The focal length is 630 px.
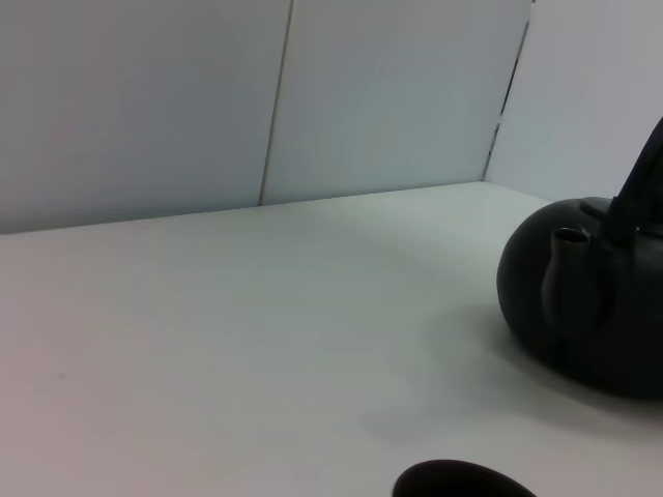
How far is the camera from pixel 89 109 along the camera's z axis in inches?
15.70

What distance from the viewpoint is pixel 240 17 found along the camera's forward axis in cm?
45.3

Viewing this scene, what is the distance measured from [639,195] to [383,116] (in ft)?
1.143

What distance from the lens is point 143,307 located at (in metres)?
0.330

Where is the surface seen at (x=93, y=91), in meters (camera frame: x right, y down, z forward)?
(-0.143, -0.099, 0.396)

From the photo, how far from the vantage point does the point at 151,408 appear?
0.825 feet

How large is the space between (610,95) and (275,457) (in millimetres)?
643

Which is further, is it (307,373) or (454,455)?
(307,373)

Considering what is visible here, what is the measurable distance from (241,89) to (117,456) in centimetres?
32.1

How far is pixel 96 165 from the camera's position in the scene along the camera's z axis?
1.368 feet

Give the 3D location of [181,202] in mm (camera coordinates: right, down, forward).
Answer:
(-108, -37, 480)

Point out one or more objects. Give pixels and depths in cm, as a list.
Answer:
- teapot (580, 301): 29.7 cm

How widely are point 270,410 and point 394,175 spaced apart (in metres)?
0.447

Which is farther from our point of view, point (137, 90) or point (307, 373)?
point (137, 90)

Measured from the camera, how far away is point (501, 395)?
0.312 m

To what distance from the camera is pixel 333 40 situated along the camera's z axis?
1.740 ft

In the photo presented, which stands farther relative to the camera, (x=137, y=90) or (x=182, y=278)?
(x=137, y=90)

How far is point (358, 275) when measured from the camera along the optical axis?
0.429 m
